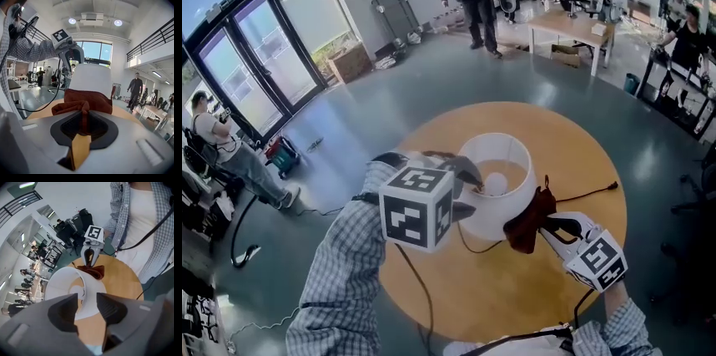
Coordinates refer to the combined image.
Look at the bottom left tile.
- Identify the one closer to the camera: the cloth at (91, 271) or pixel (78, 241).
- The cloth at (91, 271)
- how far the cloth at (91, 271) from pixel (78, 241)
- 1.49 m
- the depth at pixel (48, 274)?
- 2.48 m
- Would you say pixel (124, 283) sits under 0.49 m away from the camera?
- Yes
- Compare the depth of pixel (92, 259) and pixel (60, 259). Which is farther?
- Pixel (60, 259)
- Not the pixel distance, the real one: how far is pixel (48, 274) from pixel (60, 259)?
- 1.25 m
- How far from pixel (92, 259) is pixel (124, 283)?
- 0.33 m
